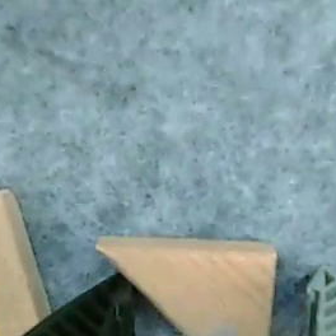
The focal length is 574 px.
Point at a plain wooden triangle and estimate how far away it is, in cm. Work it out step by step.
Location: (210, 292)
Edge pixels: (175, 327), (258, 242)
Size in the image = sqrt((258 - 175)**2 + (327 - 242)**2) = 119 px
Physical size ~ 2.3 cm
Depth = focal length * physical size / size in the image = 574 * 2.3 / 119 = 11.1 cm
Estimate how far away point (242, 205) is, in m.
0.12
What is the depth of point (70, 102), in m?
0.11
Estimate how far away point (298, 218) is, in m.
0.12
